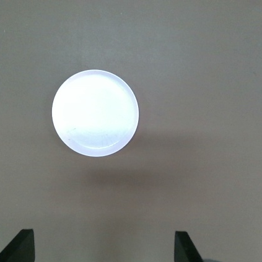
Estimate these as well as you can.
What's the forward offset of the white plate at (95,113) from the fingertips along the tool axis?
About 37.3 centimeters.
What translation, sideways and vertical only, points the jaws at the white plate at (95,113)?
Approximately 4.4 centimeters left and 9.6 centimeters up.
